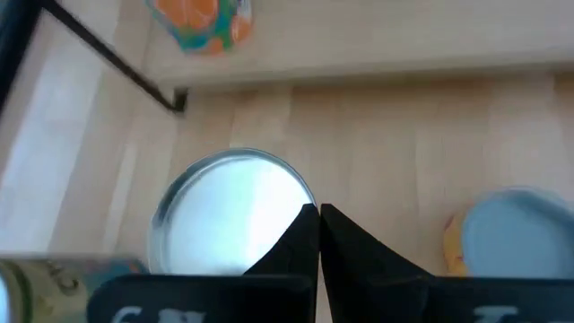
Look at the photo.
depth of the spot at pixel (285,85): 0.24 meters.
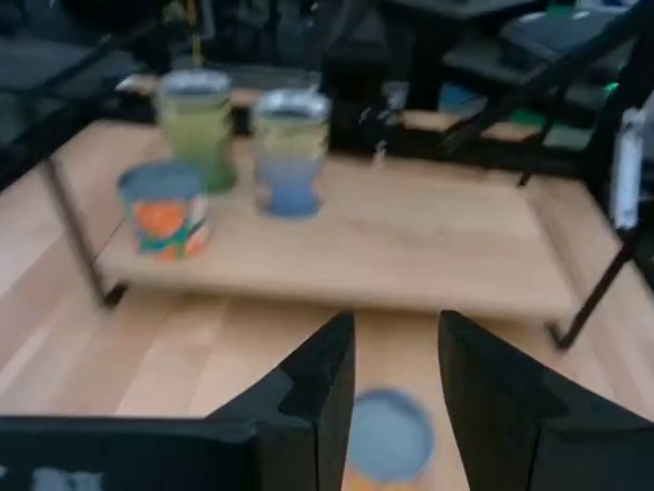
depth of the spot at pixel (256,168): 0.41 meters.
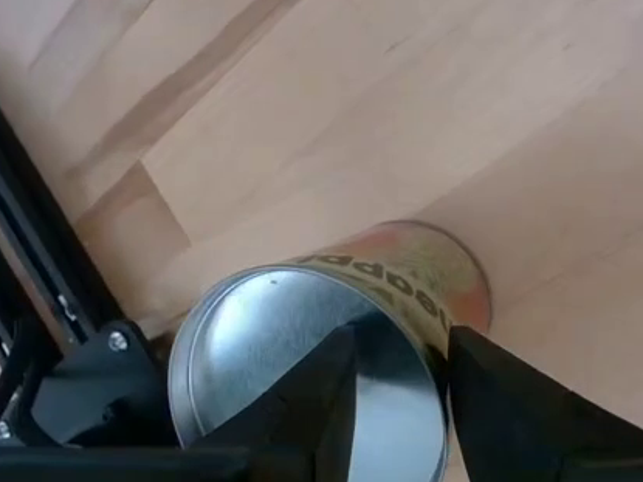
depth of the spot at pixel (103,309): 0.24 meters.
